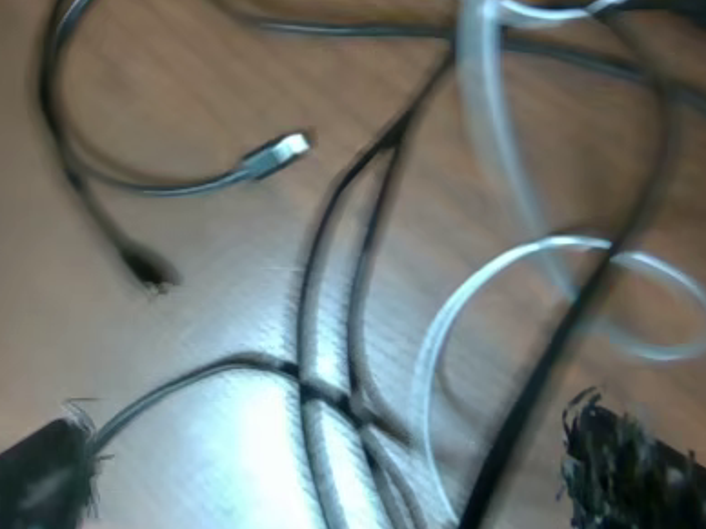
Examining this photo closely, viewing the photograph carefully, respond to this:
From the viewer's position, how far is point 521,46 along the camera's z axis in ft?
0.688

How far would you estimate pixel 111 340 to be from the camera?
280 millimetres

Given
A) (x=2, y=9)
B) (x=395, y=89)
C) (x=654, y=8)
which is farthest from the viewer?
(x=2, y=9)

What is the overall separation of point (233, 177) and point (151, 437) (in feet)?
0.430

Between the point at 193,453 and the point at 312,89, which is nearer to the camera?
the point at 312,89

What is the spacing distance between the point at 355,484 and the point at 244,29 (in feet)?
0.638

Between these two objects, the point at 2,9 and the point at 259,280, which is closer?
the point at 259,280

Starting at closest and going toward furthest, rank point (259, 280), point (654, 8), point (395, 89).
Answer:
1. point (654, 8)
2. point (395, 89)
3. point (259, 280)

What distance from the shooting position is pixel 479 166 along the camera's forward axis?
218mm

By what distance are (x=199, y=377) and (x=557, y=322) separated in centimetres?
15.4

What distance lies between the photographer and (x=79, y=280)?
0.928ft

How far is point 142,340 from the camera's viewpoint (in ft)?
0.897

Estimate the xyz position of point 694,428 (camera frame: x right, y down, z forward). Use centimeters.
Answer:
(11.3, 5.4, 20.3)

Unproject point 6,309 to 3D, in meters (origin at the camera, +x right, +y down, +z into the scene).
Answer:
(-0.185, 0.024, 0.301)

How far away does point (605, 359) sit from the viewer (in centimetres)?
21.0

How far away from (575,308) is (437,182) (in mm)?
66

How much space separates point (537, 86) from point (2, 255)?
0.271m

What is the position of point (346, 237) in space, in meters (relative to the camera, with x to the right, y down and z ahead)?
(-0.003, -0.011, 0.237)

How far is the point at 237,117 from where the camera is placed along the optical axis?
247 mm

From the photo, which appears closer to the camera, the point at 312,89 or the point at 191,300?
the point at 312,89

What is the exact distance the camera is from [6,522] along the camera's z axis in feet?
0.228

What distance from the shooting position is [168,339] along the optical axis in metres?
0.269

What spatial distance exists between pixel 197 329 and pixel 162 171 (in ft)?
0.240
